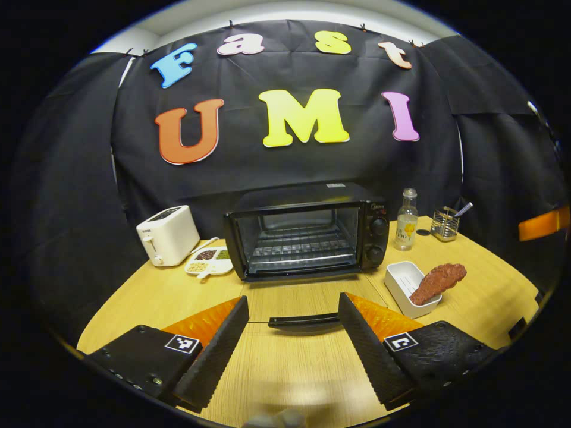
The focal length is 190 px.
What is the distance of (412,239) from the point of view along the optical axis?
42.1cm

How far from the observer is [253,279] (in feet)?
1.247

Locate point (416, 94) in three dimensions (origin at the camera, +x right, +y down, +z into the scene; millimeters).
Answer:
(602, -654, 554)

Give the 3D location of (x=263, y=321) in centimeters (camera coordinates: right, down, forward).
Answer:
(-4.2, 21.6, 28.4)

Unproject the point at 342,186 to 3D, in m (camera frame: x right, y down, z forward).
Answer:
(0.145, -0.079, 0.463)

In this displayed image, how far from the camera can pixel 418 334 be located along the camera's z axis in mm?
56

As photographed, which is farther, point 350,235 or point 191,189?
point 191,189

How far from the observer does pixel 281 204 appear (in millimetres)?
351

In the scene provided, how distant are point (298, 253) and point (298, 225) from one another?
0.162 meters

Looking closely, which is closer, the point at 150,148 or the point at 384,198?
the point at 384,198

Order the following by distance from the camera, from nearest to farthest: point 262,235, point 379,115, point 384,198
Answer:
1. point 384,198
2. point 262,235
3. point 379,115

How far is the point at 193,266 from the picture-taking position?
451mm

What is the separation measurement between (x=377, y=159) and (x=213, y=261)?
2.335 ft

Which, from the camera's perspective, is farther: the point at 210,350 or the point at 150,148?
the point at 150,148

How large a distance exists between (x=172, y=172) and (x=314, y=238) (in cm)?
58.7

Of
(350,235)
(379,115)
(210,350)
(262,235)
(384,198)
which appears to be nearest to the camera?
(210,350)

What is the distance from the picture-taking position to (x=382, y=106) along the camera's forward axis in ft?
1.974

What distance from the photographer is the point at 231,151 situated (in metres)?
0.636

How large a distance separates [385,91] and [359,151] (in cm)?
37.5

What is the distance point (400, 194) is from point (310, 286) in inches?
24.21

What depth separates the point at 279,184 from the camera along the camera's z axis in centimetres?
66.8

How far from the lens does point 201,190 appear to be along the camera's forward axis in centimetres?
65.0

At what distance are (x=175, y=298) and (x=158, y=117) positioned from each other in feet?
2.488
